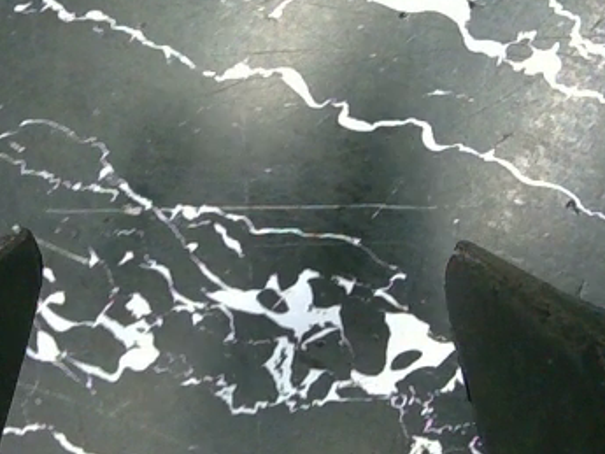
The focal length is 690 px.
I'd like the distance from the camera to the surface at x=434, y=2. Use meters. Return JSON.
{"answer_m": 0.188}
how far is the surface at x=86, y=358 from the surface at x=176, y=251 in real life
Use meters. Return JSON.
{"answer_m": 0.046}
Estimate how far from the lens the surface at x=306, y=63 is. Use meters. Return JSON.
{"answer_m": 0.193}
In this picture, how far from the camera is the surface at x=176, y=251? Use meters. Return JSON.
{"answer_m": 0.207}
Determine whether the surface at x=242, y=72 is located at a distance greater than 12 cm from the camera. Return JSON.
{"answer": true}
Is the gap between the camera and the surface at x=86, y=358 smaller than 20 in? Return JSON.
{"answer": true}
